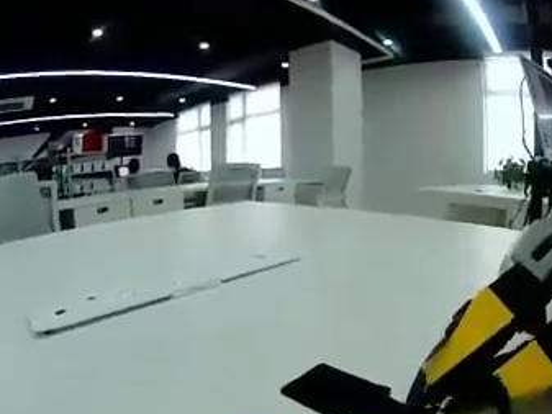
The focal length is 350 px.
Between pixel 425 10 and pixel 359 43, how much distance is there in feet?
4.410

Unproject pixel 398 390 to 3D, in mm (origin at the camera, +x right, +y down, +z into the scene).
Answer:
(61, 91, 148)

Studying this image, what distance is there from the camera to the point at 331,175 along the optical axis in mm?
3632

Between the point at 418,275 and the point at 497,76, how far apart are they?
16.546 ft

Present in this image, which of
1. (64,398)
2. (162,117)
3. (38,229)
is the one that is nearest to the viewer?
(64,398)

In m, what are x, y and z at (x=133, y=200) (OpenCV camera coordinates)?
(-0.963, -0.068, 2.216)

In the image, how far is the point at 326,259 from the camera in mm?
413

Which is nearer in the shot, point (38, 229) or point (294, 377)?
point (294, 377)

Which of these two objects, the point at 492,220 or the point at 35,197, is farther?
the point at 492,220

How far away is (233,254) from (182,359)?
0.256m

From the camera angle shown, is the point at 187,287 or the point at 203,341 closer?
the point at 203,341

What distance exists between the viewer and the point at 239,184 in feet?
8.819

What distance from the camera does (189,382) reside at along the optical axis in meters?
0.165

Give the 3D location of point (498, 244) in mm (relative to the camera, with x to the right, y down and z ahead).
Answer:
(353, 49, 468)

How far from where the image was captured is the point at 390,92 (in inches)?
205.84

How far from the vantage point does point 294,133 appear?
15.699 feet

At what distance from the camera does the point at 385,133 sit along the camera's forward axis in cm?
534.9

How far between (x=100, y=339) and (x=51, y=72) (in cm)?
536.7

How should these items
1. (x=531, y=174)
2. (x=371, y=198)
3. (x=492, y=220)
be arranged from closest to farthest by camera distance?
(x=531, y=174) < (x=492, y=220) < (x=371, y=198)

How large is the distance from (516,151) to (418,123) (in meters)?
1.579

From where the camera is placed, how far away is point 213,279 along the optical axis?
1.116 ft

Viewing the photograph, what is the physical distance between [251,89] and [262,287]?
6445mm

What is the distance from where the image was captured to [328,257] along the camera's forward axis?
16.53 inches
